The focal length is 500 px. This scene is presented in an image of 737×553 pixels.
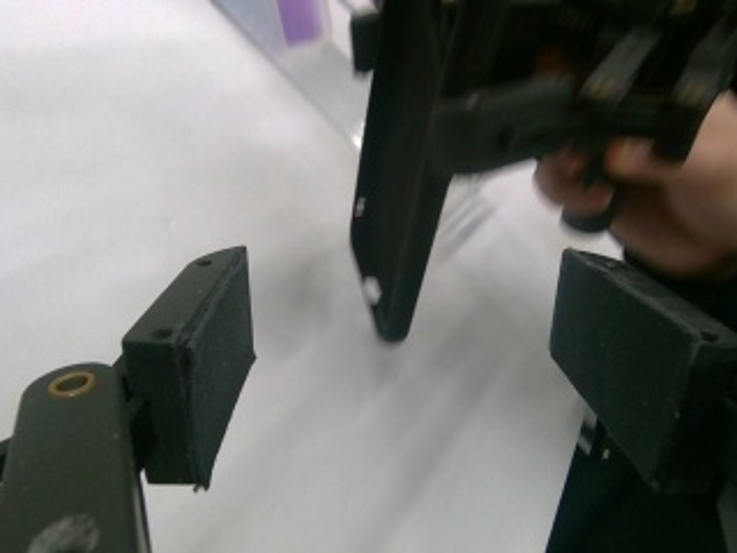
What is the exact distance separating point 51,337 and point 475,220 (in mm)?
307

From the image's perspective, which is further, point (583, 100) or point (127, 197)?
point (127, 197)

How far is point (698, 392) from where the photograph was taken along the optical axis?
0.075m

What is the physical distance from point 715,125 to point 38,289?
0.277 metres

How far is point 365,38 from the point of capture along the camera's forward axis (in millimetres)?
199

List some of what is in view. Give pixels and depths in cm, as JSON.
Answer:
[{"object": "black phone case", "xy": [394, 173], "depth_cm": 20.6}]

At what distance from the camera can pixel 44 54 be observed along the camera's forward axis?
0.255 meters

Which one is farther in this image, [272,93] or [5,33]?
[272,93]

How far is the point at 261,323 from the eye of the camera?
23.7 cm

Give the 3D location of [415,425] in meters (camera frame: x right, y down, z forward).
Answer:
(0.024, 0.075, 0.254)

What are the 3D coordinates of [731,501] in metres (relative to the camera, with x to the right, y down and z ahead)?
(0.052, 0.032, 0.072)

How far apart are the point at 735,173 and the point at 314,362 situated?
0.200m

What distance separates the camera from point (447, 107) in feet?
0.452

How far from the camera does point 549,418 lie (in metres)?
0.316

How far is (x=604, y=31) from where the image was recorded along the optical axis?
0.179m

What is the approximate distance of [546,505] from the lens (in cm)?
27.3

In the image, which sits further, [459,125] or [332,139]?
[332,139]

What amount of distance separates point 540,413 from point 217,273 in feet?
0.899
